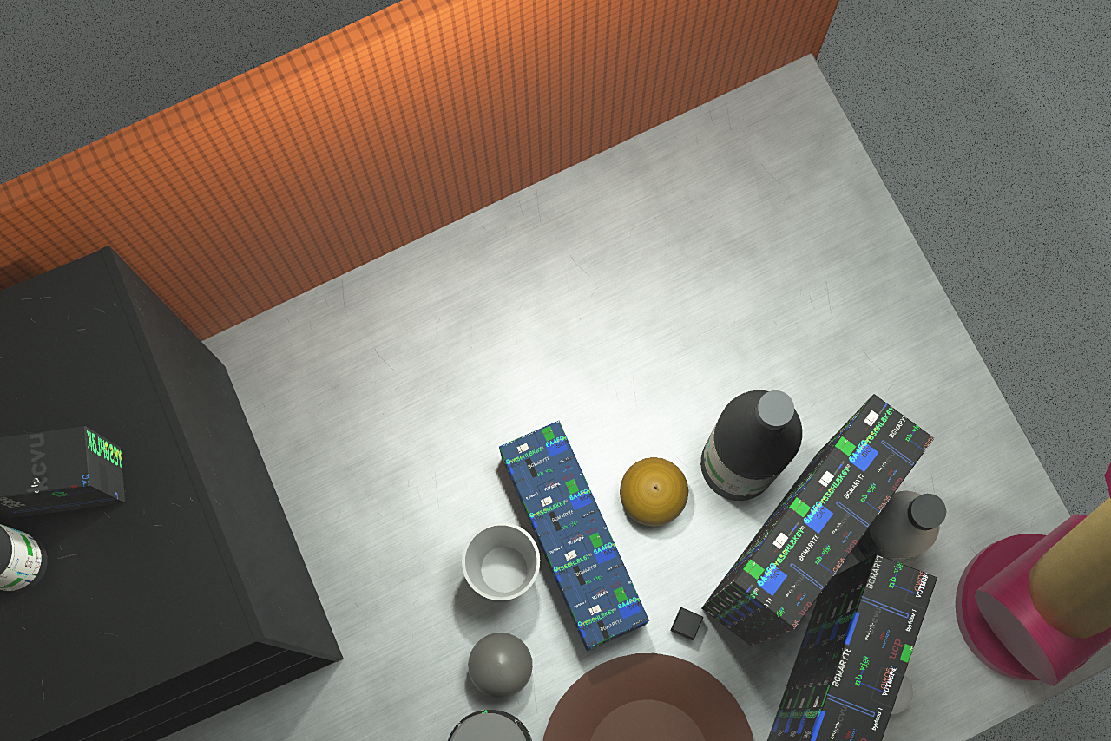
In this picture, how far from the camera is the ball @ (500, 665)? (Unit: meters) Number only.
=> 1.56
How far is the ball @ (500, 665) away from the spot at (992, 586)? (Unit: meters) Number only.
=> 0.46
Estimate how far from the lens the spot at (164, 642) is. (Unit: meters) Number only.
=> 1.19
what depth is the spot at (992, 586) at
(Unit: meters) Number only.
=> 1.49
